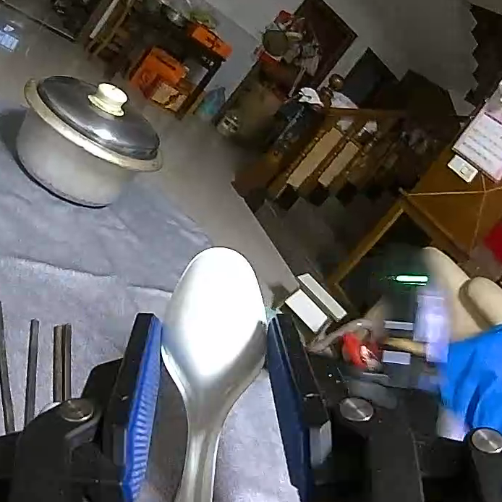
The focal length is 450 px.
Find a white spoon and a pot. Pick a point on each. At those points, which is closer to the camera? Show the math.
White spoon: at (215, 315), depth ≈ 12.1 cm
Pot: at (83, 142), depth ≈ 50.2 cm
Depths: 12.1 < 50.2
Closer: white spoon
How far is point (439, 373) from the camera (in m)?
0.199
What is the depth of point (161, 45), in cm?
421.4
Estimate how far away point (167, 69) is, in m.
4.220
